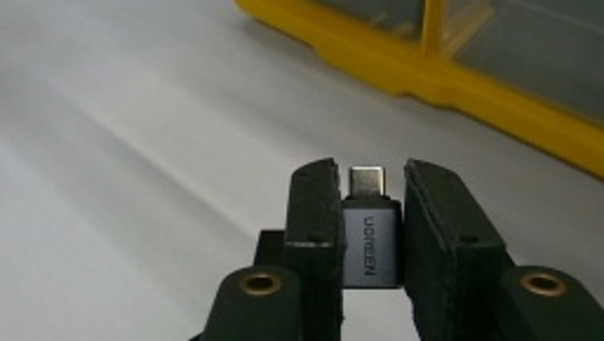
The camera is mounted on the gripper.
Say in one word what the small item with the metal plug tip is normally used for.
Connecting
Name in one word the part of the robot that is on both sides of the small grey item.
Gripper
Out of the grey adapter at pixel (367, 243) and point (586, 264), which is closer in?
the grey adapter at pixel (367, 243)
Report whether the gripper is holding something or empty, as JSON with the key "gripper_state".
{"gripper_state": "holding"}
am i right that point (419, 111) is further from camera than point (160, 64)
no
Give me the range from the camera to point (132, 295).
20.8cm
